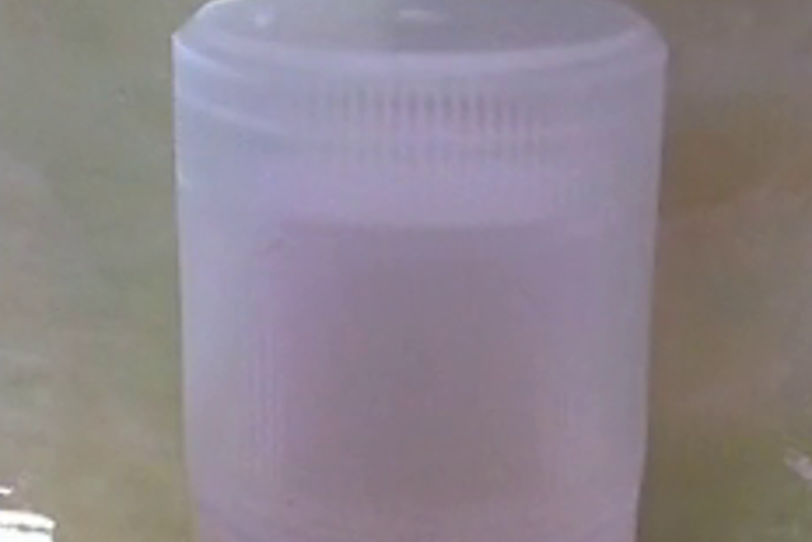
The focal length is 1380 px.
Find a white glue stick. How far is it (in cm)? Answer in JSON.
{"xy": [414, 159], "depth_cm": 6.4}
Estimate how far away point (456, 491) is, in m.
0.068
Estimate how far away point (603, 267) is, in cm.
7.0
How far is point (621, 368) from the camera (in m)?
0.072
